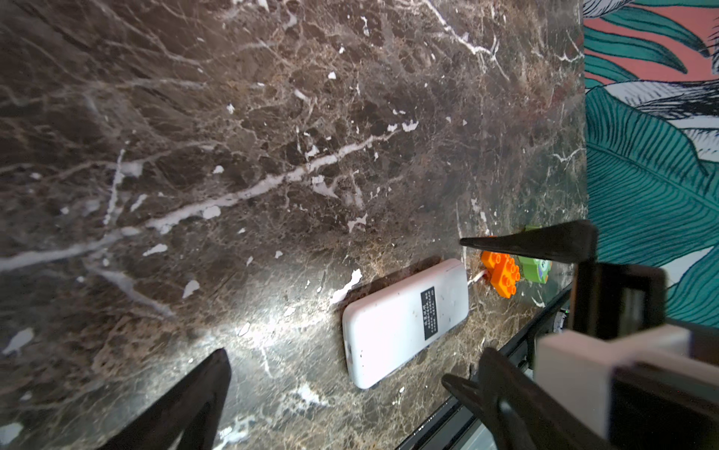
Query: Along the viewing direction, how far away is the owl toy at (x=538, y=268)?
(1) 33.6 cm (2) 23.6 cm (3) 48.0 cm
Result: 1
Query: Estimate the camera's range to the remote control at (x=404, y=323).
(1) 4.3 cm (2) 18.7 cm (3) 9.0 cm (4) 2.1 cm
Result: 2
Query: Estimate the depth separation of the brick at (x=502, y=273) relative to the spot at (x=454, y=267).
(1) 5.1 cm (2) 10.7 cm (3) 2.5 cm
Result: 1
Query: how far away is the spot at (x=111, y=404) from the camera in this shot
(1) 21.0 cm (2) 40.8 cm (3) 10.8 cm
Result: 3
